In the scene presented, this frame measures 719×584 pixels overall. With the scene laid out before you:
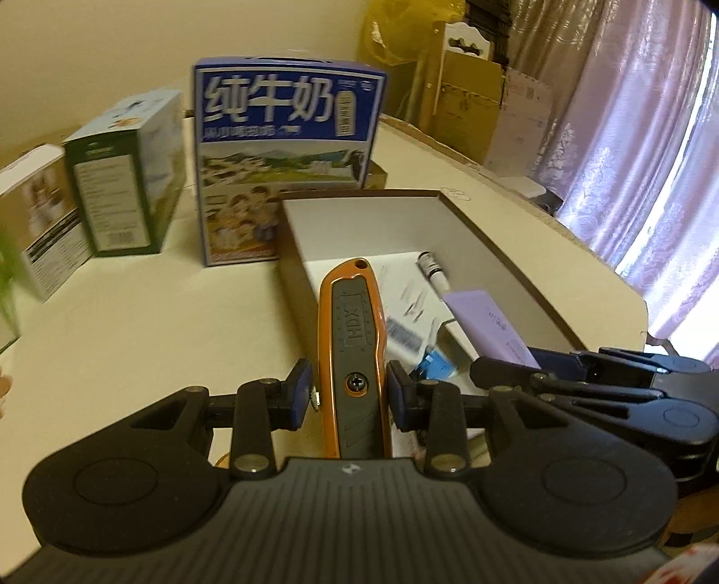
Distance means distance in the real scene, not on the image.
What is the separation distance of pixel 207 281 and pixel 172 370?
0.480ft

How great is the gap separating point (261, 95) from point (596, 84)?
1.605 m

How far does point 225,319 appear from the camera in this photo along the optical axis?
39.3cm

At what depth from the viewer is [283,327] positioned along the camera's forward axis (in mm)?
399

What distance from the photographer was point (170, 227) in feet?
1.664

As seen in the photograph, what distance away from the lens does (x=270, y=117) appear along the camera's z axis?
34.2 cm

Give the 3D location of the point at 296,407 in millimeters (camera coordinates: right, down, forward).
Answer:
(-18, 42, 108)

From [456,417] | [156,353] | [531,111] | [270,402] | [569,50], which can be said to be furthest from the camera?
[569,50]

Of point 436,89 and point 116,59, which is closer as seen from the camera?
point 116,59

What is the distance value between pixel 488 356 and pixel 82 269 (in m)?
0.553

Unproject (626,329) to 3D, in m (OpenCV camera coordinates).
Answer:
(0.560, 0.091, 0.504)

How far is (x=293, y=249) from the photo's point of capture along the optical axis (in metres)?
0.350

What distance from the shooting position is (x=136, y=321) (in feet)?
1.189

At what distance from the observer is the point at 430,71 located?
3.298ft

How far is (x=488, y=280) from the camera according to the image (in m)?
0.412

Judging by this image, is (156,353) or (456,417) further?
(156,353)

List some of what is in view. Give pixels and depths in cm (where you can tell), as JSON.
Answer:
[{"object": "curtain", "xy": [651, 157]}, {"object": "blue milk carton", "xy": [287, 152], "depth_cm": 37.9}, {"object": "open brown box", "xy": [479, 258], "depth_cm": 42.5}]

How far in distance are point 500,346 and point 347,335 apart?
9.7 cm
